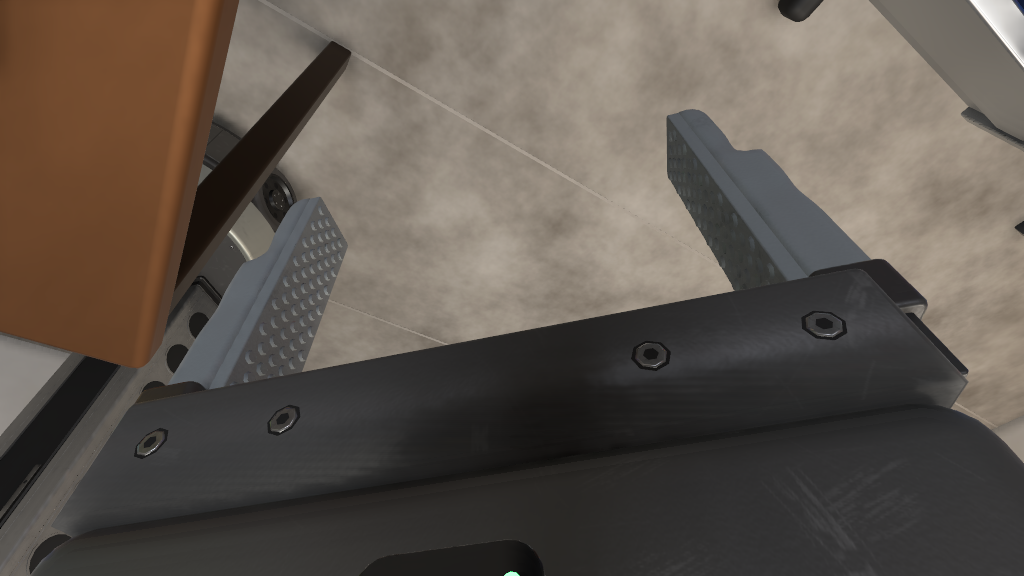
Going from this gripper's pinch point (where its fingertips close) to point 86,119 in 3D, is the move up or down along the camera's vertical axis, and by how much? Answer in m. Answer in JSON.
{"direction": "up", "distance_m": 0.063}

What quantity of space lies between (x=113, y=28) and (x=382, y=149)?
91.6cm

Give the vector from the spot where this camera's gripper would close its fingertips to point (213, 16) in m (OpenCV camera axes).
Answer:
(-0.145, -0.105, 0.092)

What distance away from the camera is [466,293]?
143.7 cm

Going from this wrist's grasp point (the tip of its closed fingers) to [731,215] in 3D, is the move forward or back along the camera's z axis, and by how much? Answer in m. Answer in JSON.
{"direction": "back", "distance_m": 0.050}

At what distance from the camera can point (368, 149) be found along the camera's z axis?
1.13 metres

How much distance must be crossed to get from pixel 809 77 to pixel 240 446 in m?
1.30

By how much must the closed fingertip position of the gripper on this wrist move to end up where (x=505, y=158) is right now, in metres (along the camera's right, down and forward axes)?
(-0.010, -0.281, 1.004)

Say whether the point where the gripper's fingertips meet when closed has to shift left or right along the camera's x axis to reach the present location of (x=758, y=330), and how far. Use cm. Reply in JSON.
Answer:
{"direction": "right", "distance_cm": 3.6}

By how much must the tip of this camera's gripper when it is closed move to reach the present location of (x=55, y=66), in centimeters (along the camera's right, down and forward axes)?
(-23.4, -8.4, 10.1)

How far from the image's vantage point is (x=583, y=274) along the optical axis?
140.4cm

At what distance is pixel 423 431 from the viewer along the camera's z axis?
2.34 inches

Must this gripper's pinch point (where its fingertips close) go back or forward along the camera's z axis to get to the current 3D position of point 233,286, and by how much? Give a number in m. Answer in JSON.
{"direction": "back", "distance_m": 0.030}

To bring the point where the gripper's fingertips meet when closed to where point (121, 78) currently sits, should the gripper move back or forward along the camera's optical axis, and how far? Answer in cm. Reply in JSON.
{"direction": "forward", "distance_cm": 10.6}

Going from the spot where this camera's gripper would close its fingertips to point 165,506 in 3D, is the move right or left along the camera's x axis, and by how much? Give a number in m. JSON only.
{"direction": "left", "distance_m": 0.038}

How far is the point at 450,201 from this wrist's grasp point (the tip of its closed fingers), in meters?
1.10

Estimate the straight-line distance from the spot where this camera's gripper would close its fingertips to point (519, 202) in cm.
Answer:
110.3

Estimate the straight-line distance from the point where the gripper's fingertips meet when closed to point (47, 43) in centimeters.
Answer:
26.6

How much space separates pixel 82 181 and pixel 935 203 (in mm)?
1722

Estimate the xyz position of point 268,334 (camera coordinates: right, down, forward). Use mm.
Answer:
(-56, 11, 111)
